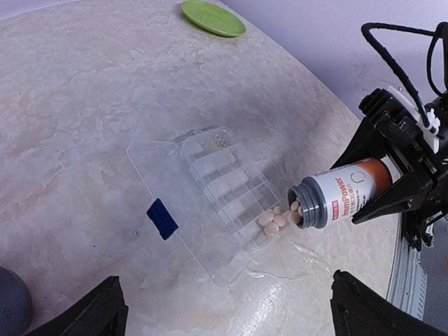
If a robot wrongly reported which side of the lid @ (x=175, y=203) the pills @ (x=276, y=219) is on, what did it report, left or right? left
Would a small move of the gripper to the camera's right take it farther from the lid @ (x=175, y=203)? yes
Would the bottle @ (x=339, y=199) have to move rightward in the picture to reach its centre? no
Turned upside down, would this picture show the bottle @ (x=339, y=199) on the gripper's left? yes
